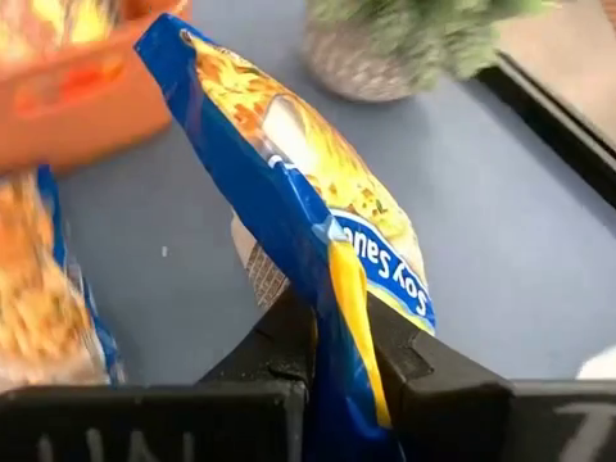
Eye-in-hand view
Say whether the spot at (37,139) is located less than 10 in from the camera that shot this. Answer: yes
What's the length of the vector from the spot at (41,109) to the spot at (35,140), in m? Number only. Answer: 0.019
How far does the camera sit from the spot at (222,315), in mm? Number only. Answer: 193
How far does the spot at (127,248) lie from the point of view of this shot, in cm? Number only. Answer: 20.2
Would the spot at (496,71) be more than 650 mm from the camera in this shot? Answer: no
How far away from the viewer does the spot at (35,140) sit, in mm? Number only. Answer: 186
